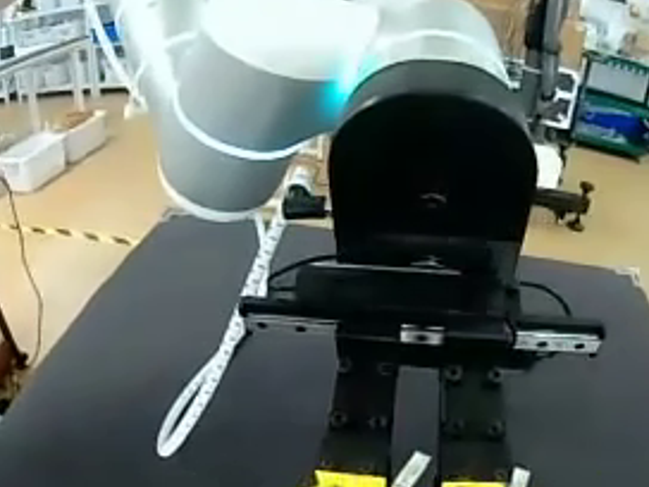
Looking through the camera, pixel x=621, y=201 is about 259.9 cm away.
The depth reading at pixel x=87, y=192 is 257.5 cm.
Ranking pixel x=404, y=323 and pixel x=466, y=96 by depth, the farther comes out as pixel x=404, y=323.
